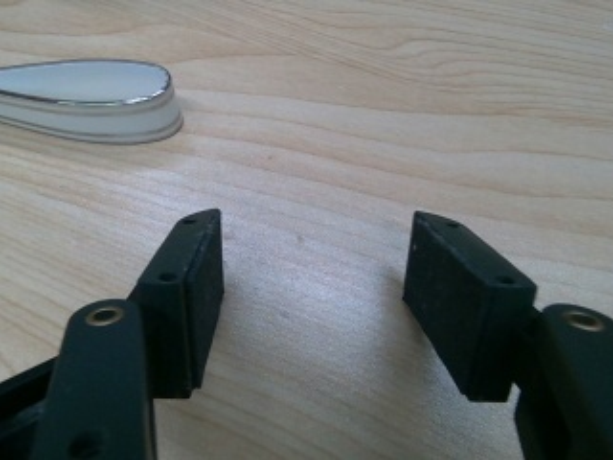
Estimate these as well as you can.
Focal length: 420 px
Query: distance camera the spot at pixel (x=474, y=265)
Tell me briefly.
Result: Maybe 74 mm.
Query: For the spot at pixel (x=64, y=94) and the spot at pixel (x=192, y=426), whose distance to the camera is larger? Tell me briefly.
Result: The spot at pixel (x=64, y=94) is farther.
Query: How far away does the spot at pixel (x=437, y=368) sit from the point where this was shot? Tell me briefly.
Result: 102 mm.
